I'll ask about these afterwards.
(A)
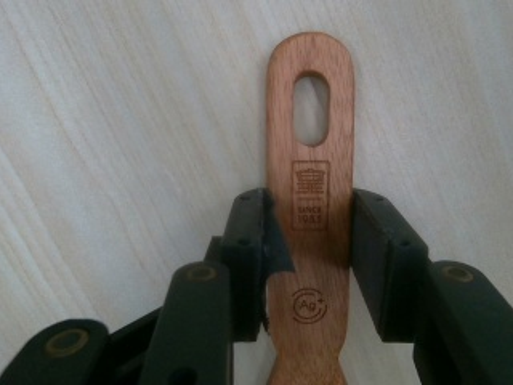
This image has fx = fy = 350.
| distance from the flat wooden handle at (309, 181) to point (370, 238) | 2 cm |
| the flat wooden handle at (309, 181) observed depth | 9 cm |
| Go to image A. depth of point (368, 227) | 8 cm |
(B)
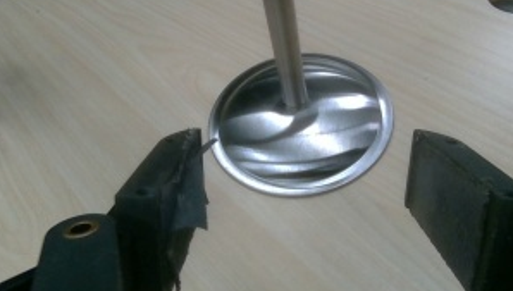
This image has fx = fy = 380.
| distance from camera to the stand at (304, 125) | 29 cm |
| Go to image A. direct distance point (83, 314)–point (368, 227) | 10 cm |
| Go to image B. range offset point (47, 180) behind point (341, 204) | 6 cm |
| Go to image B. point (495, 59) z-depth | 30 cm |
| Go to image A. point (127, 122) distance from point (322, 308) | 8 cm |
